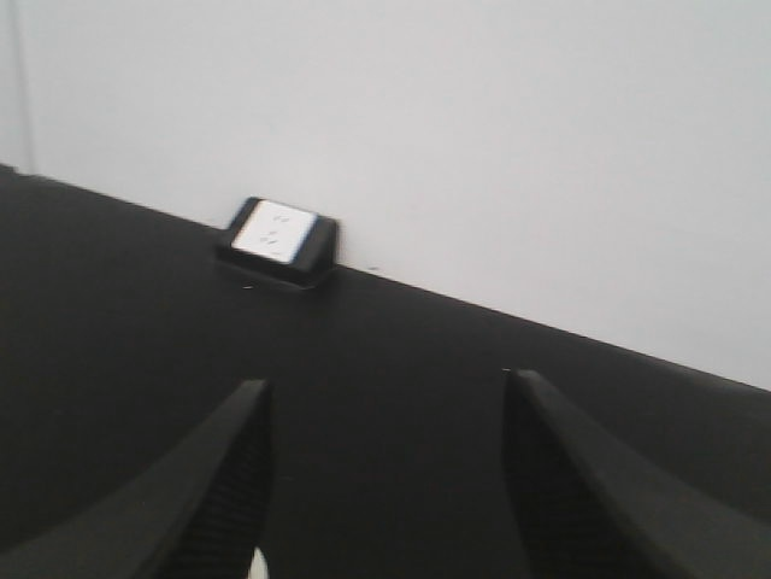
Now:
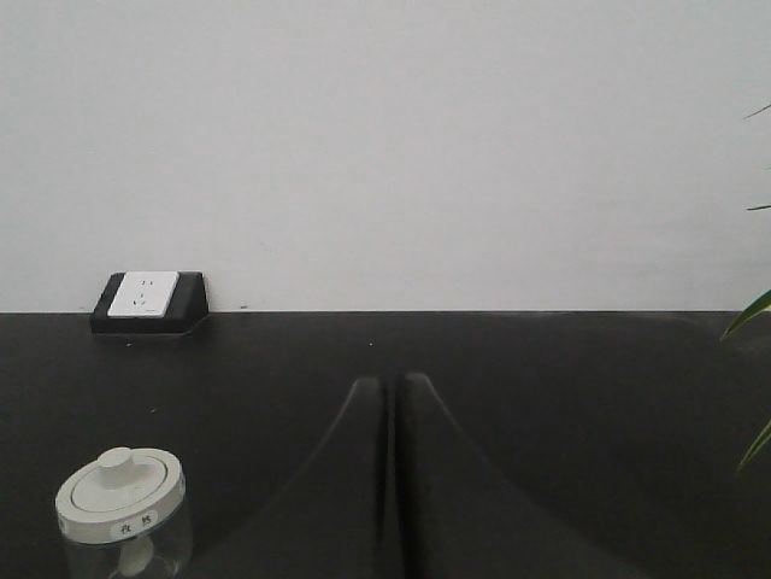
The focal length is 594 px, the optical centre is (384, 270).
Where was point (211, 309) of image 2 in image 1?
[339, 261]
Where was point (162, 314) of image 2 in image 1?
[287, 261]
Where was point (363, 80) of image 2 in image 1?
[593, 46]
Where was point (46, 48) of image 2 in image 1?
out of view
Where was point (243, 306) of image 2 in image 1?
[372, 268]
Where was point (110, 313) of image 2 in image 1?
[236, 244]
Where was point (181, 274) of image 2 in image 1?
[318, 218]
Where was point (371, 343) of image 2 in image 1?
[508, 367]
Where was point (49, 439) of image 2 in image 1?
[149, 399]
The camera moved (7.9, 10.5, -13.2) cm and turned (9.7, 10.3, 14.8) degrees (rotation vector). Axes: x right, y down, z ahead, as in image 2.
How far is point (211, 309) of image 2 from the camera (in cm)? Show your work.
Match in image 1: (339, 261)
Lens distortion: small
Corrected for the turn = (339, 261) rotated by (-9.7, -10.3, -14.8) degrees = (241, 389)
Parallax in y = 389 − 309 = 80 px
Pixels from centre = 389 − 270 = 119 px
Depth = (focal length × move down − pixels from centre × move ahead) ÷ parallax = (594 × 10.5 − 119 × (-13.2)) ÷ 80 = (6237 − (-1570.8)) ÷ 80 = 7807.8 ÷ 80 = 97.6 cm
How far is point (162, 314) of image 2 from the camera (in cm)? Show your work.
Match in image 1: (287, 261)
Lens distortion: small
Corrected for the turn = (287, 261) rotated by (-9.7, -10.3, -14.8) degrees = (186, 405)
Parallax in y = 405 − 314 = 91 px
Pixels from centre = 405 − 270 = 135 px
Depth = (focal length × move down − pixels from centre × move ahead) ÷ parallax = (594 × 10.5 − 135 × (-13.2)) ÷ 91 = (6237 − (-1782)) ÷ 91 = 8019 ÷ 91 = 88.1 cm
